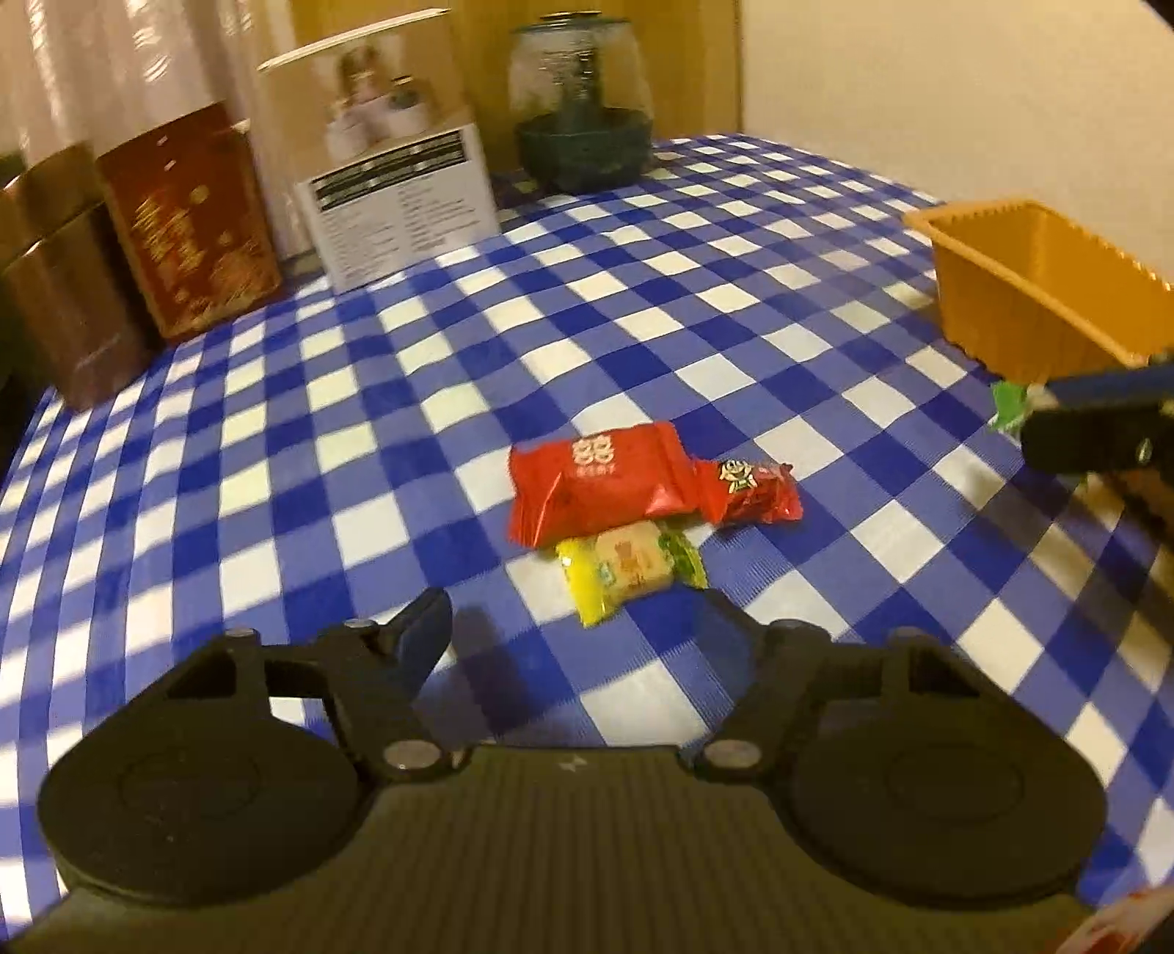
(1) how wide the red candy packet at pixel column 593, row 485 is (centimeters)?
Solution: 3.4 cm
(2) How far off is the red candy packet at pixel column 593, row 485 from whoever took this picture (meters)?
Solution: 0.179 m
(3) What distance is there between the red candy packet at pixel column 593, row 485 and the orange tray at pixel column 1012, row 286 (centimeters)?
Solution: 20.5 cm
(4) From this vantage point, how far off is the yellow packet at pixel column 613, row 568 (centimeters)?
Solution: 17.0 cm
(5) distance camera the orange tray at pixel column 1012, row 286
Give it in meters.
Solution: 0.172 m
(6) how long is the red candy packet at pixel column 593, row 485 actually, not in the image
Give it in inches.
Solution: 2.4 in
